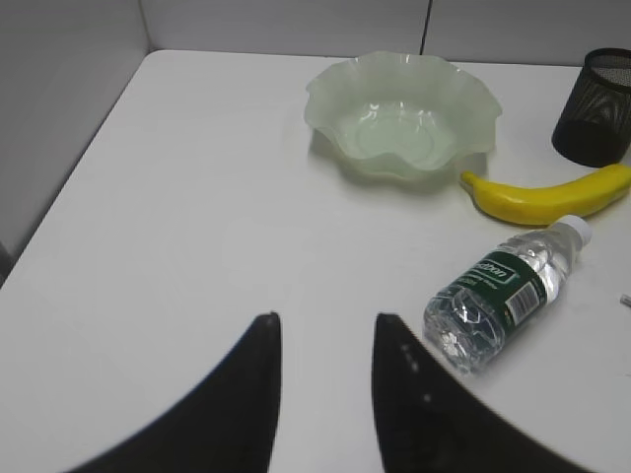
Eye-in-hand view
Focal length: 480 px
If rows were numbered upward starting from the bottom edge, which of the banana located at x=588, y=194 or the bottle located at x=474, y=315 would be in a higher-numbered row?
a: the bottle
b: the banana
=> b
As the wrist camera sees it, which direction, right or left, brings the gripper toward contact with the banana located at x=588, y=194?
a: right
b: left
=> a
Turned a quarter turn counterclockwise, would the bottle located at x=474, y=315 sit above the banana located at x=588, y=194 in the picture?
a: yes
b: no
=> b
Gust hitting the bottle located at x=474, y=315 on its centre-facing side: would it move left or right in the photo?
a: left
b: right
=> b
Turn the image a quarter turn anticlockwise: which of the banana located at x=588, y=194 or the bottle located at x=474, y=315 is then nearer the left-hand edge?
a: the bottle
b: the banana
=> b
